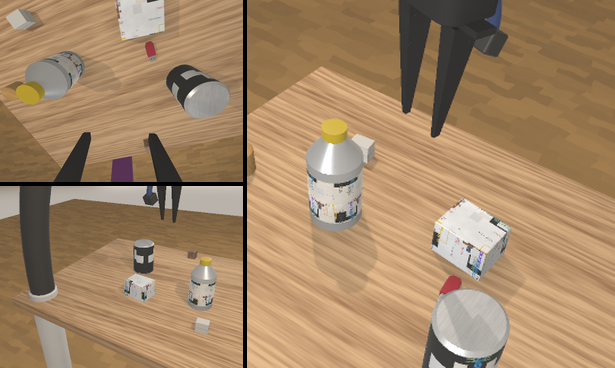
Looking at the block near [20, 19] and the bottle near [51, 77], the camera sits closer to the bottle.
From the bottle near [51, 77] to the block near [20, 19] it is 5.6 in.
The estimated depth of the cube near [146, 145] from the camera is 14.8 in.
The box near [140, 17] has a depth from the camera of 7.8 in.
